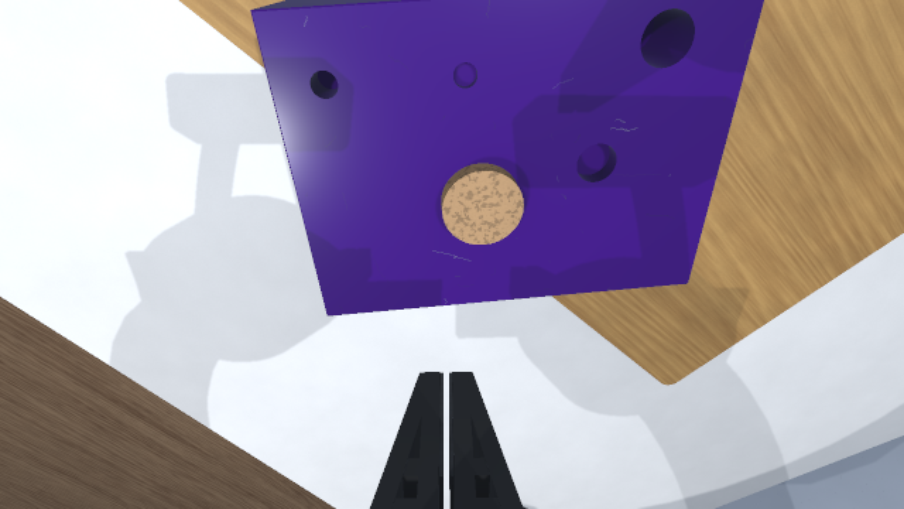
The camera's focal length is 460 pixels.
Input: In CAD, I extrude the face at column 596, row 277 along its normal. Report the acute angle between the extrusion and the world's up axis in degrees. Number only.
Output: 0
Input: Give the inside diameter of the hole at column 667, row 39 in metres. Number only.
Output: 0.02
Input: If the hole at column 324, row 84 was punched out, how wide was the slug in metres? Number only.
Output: 0.01
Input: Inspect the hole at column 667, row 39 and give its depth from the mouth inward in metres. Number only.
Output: 0.03
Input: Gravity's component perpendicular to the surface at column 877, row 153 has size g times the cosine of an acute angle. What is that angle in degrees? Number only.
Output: 0
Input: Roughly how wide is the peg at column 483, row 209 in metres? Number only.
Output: 0.03
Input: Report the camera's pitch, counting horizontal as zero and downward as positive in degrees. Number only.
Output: 58
